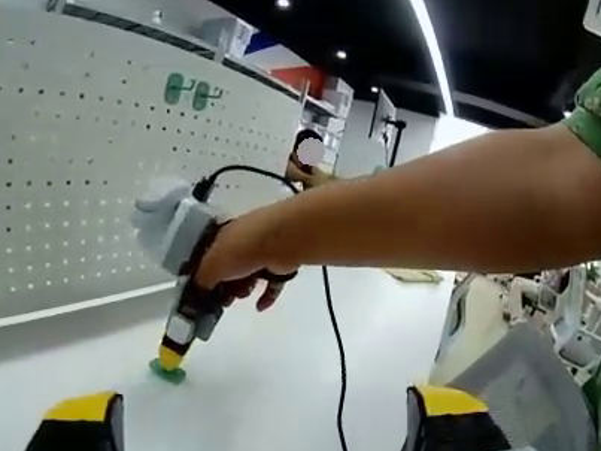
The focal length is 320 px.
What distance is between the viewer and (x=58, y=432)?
0.057m

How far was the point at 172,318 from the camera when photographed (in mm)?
254

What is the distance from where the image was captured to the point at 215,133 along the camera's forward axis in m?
0.472

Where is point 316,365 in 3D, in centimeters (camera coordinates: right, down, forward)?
(2.6, 19.2, 40.7)

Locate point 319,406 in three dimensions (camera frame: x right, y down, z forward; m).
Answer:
(0.028, 0.210, 0.326)

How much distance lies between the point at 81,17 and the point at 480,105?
17.155ft

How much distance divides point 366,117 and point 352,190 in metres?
5.580

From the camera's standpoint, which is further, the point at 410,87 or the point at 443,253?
the point at 410,87

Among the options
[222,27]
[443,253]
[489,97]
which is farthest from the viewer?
[489,97]

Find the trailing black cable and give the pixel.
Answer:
[342,374]

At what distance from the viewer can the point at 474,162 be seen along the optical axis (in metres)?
0.178

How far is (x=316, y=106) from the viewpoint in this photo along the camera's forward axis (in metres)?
4.297

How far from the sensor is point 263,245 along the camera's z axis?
24.4 centimetres

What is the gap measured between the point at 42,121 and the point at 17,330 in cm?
25.3

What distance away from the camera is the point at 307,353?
0.430m

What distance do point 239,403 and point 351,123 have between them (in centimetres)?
547.5

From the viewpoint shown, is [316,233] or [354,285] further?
[354,285]

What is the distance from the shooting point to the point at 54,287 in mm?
306
